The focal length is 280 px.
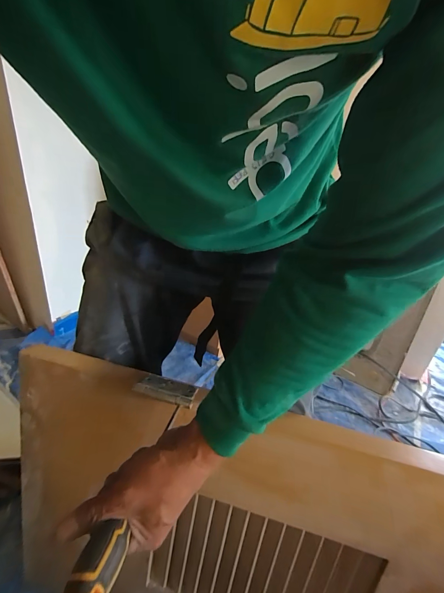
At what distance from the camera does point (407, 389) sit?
4.402ft

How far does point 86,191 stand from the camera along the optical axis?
1179mm

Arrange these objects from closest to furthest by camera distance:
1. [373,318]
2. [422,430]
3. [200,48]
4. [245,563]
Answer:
[200,48]
[373,318]
[245,563]
[422,430]

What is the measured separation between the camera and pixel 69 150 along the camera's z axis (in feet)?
3.570

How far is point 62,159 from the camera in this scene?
42.72 inches

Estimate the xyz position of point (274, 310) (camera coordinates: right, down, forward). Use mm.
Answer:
(48, 13, 259)

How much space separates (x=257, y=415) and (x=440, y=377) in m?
1.742

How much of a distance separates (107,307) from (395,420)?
1.301 m

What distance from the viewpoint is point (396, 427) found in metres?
1.181

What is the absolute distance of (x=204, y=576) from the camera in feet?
1.730

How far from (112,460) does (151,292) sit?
0.306m

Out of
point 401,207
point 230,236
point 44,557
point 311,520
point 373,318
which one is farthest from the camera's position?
point 44,557

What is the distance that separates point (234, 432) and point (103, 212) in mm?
411

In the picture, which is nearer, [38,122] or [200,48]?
[200,48]

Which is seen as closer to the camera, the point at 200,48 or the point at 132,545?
the point at 200,48

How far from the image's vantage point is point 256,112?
0.181 meters

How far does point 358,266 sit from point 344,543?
471mm

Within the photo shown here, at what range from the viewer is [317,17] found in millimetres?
122

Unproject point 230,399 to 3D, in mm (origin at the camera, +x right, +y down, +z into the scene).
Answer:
(8, 97, 264)

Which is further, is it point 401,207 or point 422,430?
point 422,430

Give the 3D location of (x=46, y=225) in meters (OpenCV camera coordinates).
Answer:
(-0.696, -0.283, 1.119)

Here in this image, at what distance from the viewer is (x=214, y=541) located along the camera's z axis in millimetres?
504

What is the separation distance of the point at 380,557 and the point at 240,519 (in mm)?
214
